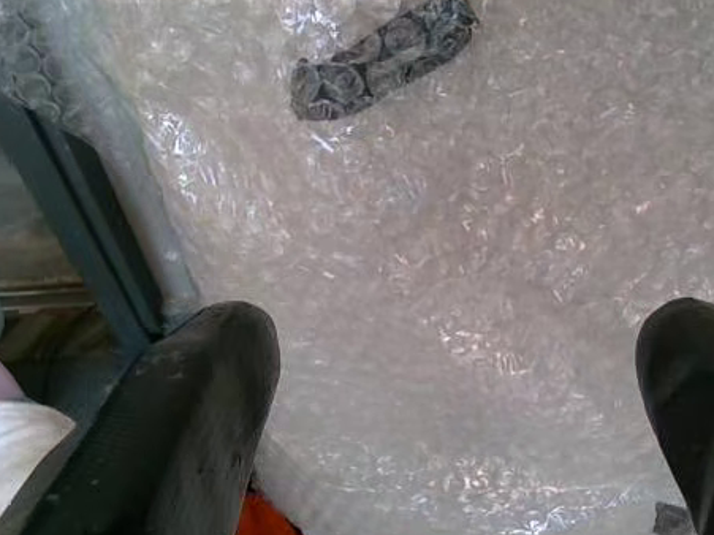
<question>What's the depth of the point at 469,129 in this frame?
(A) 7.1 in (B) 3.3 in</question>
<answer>A</answer>
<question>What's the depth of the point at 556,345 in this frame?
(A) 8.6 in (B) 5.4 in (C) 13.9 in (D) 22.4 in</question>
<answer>A</answer>
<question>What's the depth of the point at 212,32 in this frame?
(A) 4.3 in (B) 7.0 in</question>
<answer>B</answer>
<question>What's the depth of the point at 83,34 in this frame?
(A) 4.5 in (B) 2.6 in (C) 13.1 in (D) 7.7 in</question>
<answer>D</answer>
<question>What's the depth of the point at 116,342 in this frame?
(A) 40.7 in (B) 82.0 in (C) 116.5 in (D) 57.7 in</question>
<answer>A</answer>
